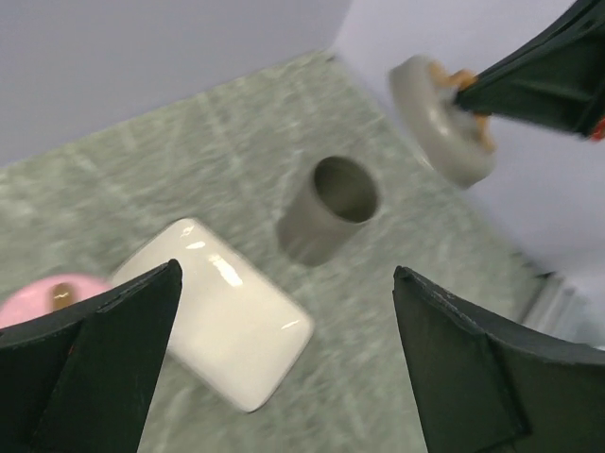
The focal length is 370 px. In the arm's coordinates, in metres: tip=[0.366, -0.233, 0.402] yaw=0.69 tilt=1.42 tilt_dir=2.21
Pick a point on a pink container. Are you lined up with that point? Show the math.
Pink container: pixel (30, 302)
Where the gripper would land if lowered straight down: (195, 386)
Gap right in the picture ≈ -0.157 m
Gap up in the picture ≈ 0.038 m
Picture right, in the arm's axes = (cos(yaw), sin(yaw)) = (cos(0.69), sin(0.69)) = (0.771, 0.637)
Picture up, in the arm's axes = (-sin(yaw), cos(yaw)) = (-0.637, 0.771)
Move = gap right * picture right + gap up * picture up = -0.157 * (0.771, 0.637) + 0.038 * (-0.637, 0.771) = (-0.145, -0.071) m
Goal = tip + move = (0.366, -0.233) + (-0.145, -0.071) = (0.221, -0.304) m
Length of the move = sqrt((-0.145)^2 + (-0.071)^2) = 0.161 m
Lined up (within 0.02 m)? 0.161 >= 0.02, so no
